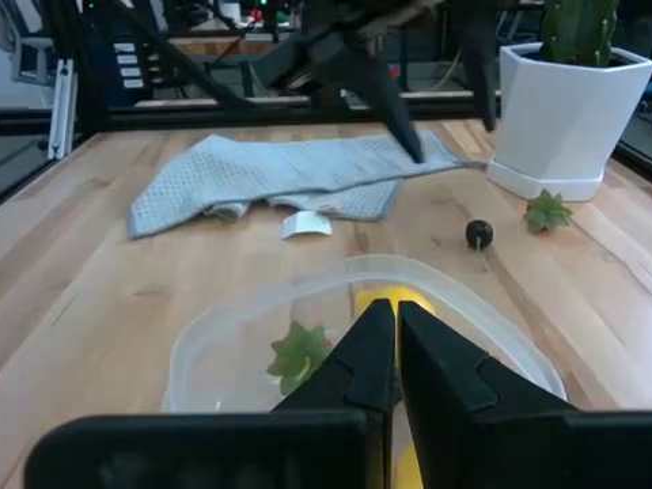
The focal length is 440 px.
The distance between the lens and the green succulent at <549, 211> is 0.388 metres.
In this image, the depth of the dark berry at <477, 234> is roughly 0.377 metres.
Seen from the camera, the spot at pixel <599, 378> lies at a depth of 0.256 metres.
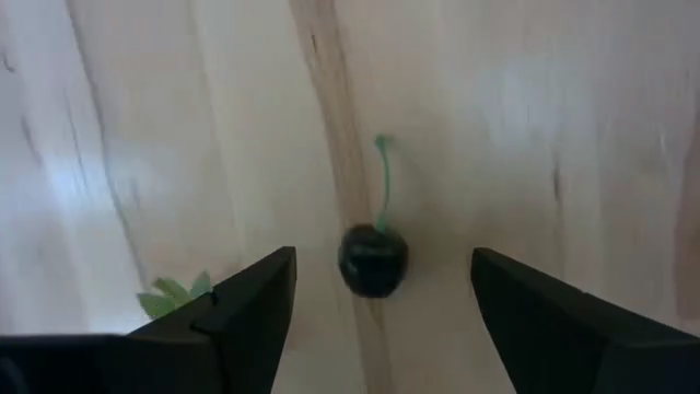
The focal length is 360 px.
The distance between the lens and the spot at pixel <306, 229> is 0.135 metres.
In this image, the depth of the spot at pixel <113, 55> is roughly 0.143 metres.
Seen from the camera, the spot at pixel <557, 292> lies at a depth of 0.073 metres.
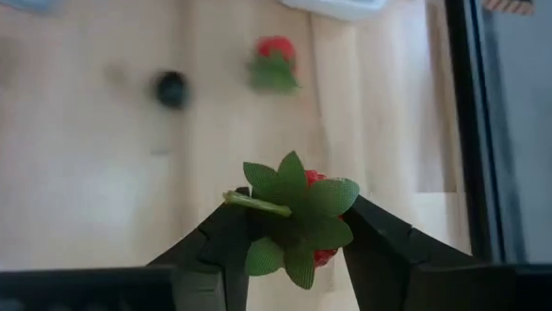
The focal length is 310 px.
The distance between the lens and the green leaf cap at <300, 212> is 0.089 metres.
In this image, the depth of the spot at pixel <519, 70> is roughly 0.326 metres.
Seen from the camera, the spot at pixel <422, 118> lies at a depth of 0.265 metres.
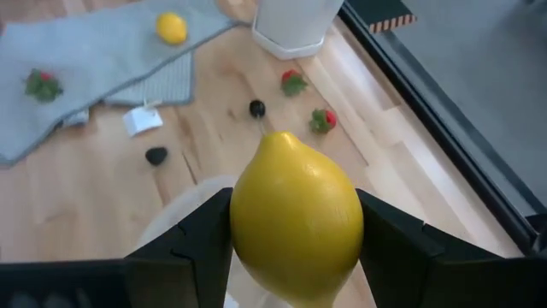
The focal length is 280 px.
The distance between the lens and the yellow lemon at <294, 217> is 0.079 metres.
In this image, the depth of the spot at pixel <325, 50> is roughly 0.491 metres.
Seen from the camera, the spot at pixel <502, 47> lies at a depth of 1.995 metres.
